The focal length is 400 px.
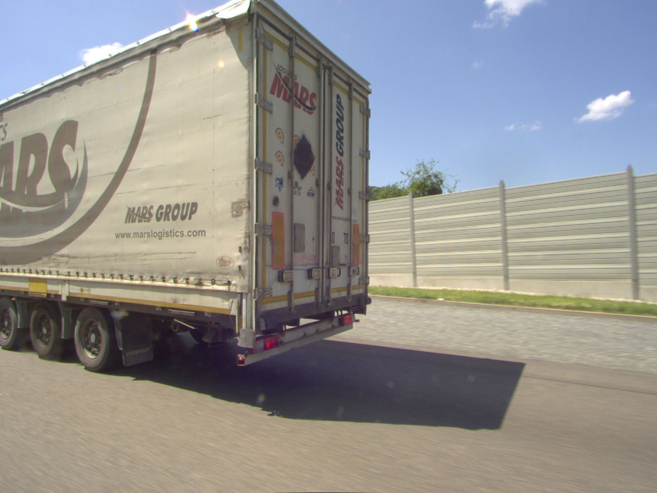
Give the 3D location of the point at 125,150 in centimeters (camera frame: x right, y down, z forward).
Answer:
(-247, -112, 488)

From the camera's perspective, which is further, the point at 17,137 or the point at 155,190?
the point at 17,137

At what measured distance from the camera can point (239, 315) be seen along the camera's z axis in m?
3.91

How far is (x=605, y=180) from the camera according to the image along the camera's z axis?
13850 mm

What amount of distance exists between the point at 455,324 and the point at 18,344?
329 inches

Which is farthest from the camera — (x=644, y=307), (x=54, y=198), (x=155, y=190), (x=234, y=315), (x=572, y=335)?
(x=644, y=307)

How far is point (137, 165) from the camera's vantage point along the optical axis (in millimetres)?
4763

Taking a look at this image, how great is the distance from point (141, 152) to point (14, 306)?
13.0 feet

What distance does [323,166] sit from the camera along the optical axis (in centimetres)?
413

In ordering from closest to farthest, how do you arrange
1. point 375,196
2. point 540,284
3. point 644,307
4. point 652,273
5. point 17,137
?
point 375,196
point 17,137
point 644,307
point 652,273
point 540,284

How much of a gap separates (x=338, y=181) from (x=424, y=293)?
36.3ft

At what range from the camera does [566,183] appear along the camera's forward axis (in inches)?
575

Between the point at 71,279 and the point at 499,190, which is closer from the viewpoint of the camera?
the point at 71,279

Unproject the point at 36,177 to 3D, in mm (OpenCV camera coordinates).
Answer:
(-4441, -1002, 6060)

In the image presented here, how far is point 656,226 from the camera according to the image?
12976 mm

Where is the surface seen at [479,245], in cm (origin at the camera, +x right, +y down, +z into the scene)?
(616, -4, 1661)

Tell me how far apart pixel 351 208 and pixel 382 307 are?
166cm

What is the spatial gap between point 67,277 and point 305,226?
3796 mm

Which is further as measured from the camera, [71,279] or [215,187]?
[71,279]

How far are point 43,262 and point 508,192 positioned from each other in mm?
15156

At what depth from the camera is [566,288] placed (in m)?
14.6

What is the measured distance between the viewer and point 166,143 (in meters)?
4.49

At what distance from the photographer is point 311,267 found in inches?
158
